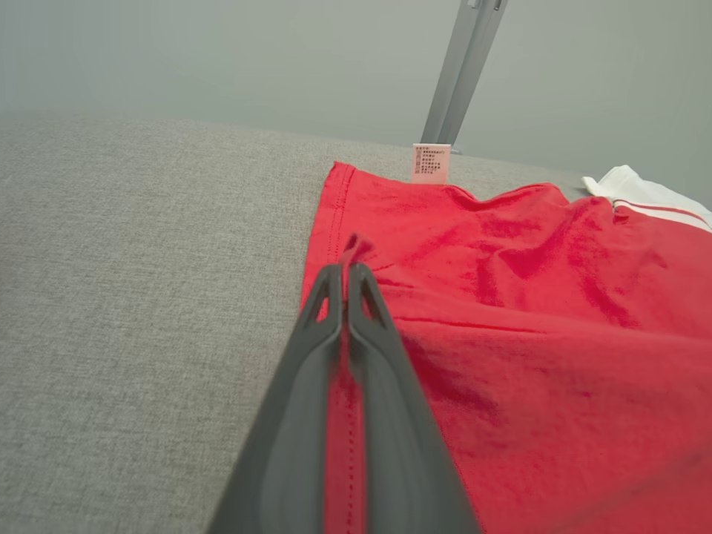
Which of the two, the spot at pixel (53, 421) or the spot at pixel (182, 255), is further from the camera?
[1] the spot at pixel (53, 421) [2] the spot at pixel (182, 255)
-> 2
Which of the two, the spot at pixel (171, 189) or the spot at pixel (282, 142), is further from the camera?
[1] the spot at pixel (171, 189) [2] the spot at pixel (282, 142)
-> 2
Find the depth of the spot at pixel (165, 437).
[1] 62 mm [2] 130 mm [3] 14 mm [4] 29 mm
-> 2
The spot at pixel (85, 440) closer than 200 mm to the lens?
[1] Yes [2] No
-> 1
